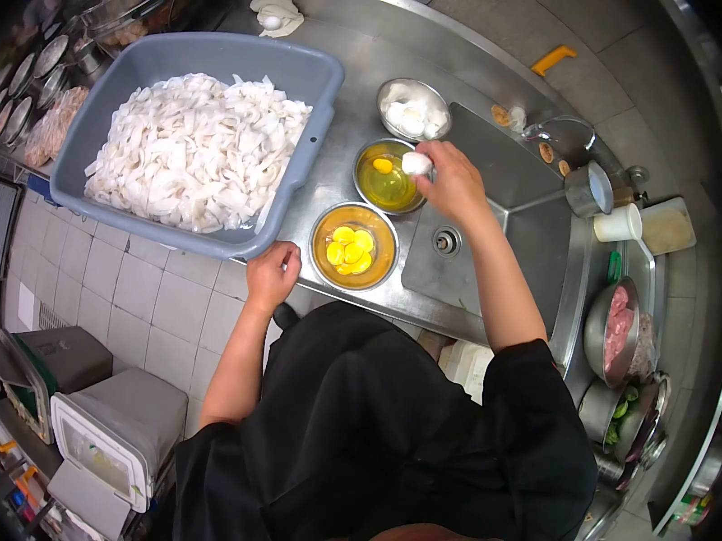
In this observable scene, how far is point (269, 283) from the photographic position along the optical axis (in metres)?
0.418

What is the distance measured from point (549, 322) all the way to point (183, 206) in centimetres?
95.2

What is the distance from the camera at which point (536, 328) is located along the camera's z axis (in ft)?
1.078

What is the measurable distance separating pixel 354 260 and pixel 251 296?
196mm

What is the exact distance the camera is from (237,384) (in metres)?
0.362

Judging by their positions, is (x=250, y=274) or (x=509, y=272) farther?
(x=250, y=274)

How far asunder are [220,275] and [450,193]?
4.196 feet

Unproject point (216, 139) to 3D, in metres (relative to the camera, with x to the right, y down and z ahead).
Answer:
(-0.237, -0.218, 0.376)

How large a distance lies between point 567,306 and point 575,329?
3.65 inches

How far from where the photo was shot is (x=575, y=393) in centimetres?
68.0

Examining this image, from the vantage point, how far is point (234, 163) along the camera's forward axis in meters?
0.403

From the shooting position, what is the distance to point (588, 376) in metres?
0.689

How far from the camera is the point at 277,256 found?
41.7cm

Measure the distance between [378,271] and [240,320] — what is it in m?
0.261

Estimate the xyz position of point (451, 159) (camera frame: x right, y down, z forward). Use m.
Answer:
(0.122, -0.149, 0.337)

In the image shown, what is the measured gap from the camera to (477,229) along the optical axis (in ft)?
1.068

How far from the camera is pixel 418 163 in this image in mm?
388

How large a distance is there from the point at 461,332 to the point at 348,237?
0.315m

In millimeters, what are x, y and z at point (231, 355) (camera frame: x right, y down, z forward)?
(-206, 135, 392)
